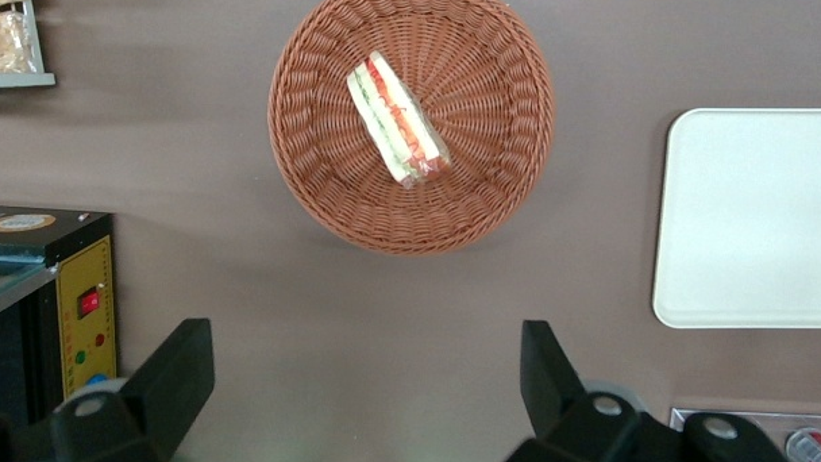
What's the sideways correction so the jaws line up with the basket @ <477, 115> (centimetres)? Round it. right by 9 centimetres
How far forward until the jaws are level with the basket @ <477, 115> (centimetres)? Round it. 42 centimetres
